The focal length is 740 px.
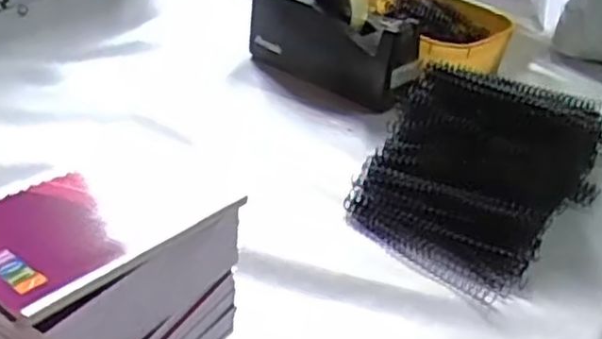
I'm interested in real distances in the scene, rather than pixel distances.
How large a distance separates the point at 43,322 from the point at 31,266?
0.094 feet

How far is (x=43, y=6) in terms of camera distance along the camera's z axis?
1.00m

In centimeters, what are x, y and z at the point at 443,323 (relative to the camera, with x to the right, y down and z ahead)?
(10.1, 10.8, 52.7)

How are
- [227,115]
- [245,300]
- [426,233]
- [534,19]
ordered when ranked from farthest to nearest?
[534,19] → [227,115] → [426,233] → [245,300]

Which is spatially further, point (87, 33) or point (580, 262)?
point (87, 33)

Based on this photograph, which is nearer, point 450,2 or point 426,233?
point 426,233

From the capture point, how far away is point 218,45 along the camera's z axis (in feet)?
3.39

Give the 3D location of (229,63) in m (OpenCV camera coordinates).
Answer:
(-0.099, -0.147, 1.030)

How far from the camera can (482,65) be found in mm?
856

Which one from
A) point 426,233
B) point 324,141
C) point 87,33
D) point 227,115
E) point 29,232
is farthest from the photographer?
point 87,33

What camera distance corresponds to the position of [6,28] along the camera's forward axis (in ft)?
3.11

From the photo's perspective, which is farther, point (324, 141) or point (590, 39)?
point (590, 39)

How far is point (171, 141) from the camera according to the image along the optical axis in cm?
71.1

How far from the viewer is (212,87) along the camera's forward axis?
1007 millimetres

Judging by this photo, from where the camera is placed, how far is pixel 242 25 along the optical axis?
1.06 metres

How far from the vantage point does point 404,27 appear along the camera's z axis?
0.81 m

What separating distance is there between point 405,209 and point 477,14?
0.41m

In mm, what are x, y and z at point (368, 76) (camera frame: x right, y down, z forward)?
(75, -104, 822)

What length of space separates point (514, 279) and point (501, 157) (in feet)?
0.39

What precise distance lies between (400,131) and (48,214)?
395 millimetres

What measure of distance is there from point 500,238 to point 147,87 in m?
0.51

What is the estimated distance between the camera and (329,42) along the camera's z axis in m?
0.84

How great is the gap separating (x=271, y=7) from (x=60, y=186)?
21.17 inches
